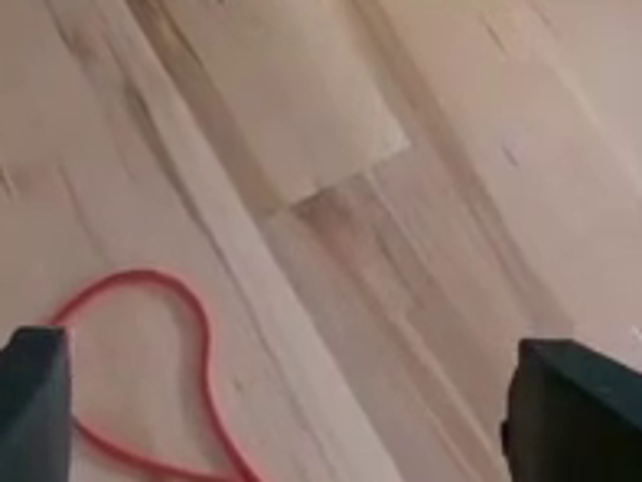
More than 0.1 m between the camera and pixel <281, 17>? Answer: yes
What's the z-distance of pixel <611, 11> from the camera? Answer: 0.276 m
Give the 3D distance separating pixel <128, 125> and pixel <611, 11>. Answer: 0.127 m
distance from camera to pixel <363, 428>? Answer: 0.224 m
